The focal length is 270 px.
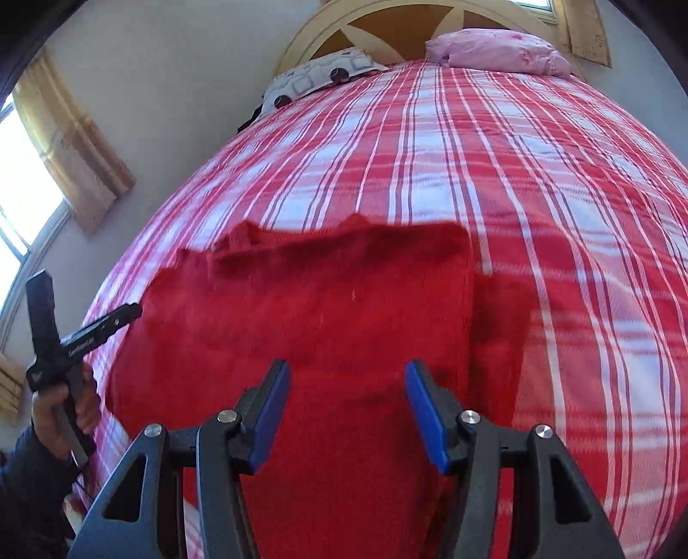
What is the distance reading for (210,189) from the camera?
0.50 meters

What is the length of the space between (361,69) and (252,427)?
1.23m

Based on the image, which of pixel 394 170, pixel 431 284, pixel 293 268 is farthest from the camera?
pixel 394 170

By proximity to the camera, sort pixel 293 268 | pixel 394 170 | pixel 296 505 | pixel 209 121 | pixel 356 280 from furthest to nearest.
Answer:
pixel 209 121 > pixel 394 170 > pixel 293 268 > pixel 356 280 > pixel 296 505

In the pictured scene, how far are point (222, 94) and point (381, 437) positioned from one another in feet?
7.25

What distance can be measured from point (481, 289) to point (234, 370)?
0.602 ft

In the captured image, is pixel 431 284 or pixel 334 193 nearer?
pixel 431 284

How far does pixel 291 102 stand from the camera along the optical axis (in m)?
0.90

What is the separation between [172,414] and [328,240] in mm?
198

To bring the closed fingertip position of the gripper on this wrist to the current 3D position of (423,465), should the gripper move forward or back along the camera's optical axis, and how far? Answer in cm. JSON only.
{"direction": "back", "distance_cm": 2.5}

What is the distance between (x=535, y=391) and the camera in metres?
0.11

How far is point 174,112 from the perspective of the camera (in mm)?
1149

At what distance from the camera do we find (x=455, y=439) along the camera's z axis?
6.8 centimetres

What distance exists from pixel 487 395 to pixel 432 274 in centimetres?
8.8

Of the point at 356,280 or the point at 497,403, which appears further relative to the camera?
the point at 356,280

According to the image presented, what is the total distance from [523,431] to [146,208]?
173.9 centimetres

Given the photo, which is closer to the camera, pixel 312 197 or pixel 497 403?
pixel 497 403

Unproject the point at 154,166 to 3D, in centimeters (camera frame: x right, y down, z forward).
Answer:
(-116.7, -78.6, 113.9)

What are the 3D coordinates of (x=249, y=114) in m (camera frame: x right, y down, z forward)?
(-0.716, -1.330, 1.507)

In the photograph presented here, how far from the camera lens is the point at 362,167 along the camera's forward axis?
0.31 meters

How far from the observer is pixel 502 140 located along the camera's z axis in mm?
267

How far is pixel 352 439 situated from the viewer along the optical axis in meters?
0.12

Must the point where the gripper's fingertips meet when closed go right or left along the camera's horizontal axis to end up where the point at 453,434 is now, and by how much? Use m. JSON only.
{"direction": "right", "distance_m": 0.032}

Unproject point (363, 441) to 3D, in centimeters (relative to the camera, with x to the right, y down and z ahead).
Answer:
(0.9, 7.5, 12.2)

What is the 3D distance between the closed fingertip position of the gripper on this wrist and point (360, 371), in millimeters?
22

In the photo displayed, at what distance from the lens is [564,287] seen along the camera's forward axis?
140 mm

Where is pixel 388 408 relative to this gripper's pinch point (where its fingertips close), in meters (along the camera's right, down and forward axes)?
(0.021, 0.023, 0.000)
